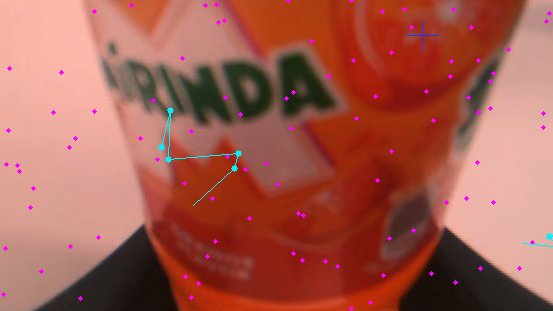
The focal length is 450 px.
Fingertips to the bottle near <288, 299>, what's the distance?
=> 44 mm
